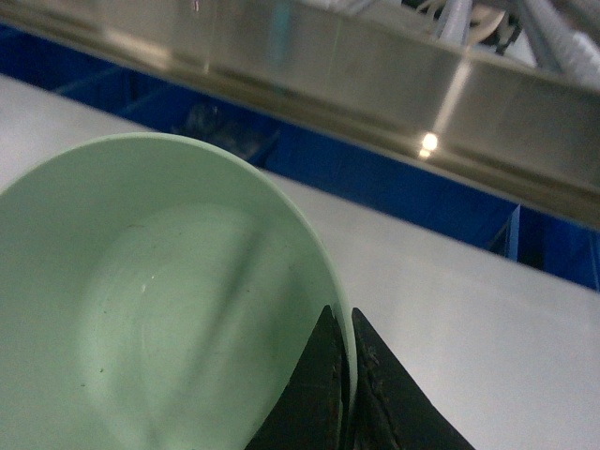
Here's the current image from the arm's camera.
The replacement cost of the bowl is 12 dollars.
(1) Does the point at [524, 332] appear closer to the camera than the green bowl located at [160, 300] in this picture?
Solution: no
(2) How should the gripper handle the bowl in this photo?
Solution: It should grasp the bowl gently by its rim and keep it steady while moving it.
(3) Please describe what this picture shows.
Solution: The picture shows a pale green bowl close to the camera, with dark gripper fingers at its rim, above a white surface with a metal bar and blue areas in the background.
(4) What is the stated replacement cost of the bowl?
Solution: The stated replacement cost of the bowl is 12 dollars.
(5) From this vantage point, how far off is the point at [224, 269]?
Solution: The point at [224, 269] appears at a camera distance of 13.2 centimeters.
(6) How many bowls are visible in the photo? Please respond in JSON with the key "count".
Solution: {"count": 1}
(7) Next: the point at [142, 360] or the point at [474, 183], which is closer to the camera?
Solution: In the depth comparison of the point at [142, 360] and the point at [474, 183], the closer one is the point at [142, 360].
